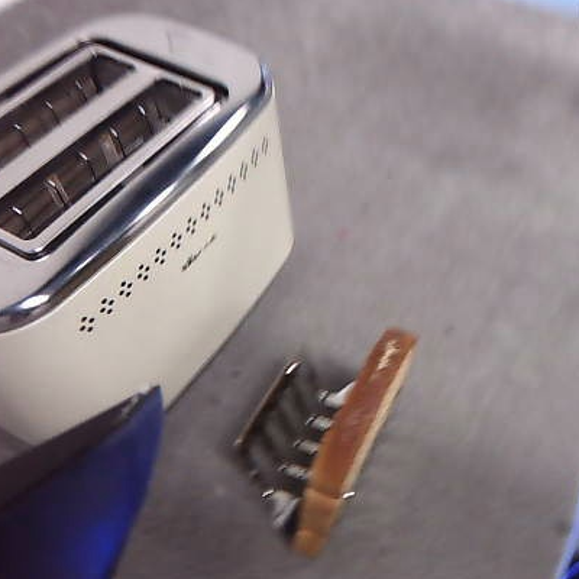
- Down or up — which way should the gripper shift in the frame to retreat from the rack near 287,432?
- Up
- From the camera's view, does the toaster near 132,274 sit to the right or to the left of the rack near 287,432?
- Left
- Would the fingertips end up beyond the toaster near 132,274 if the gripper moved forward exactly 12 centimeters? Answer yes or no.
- No
